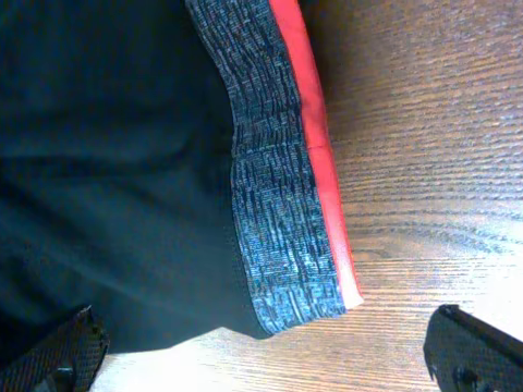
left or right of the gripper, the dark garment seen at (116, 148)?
left

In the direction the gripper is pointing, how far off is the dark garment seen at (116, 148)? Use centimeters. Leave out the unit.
10.6

